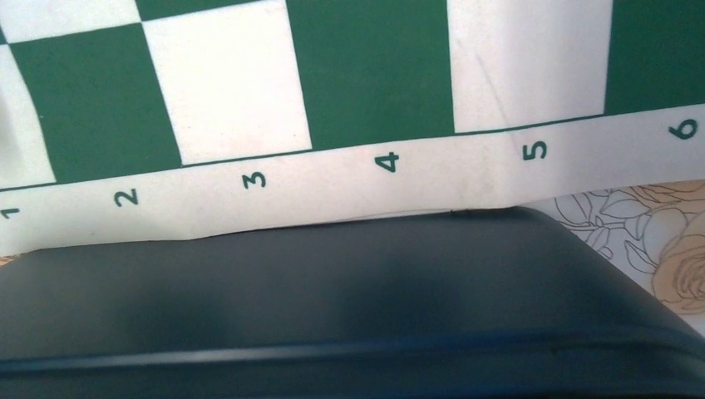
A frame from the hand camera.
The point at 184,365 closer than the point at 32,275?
Yes.
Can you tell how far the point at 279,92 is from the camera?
About 91 millimeters.
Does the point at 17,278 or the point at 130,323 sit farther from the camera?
The point at 17,278.
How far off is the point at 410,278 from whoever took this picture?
About 70 millimeters.
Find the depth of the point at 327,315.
About 63 millimeters.
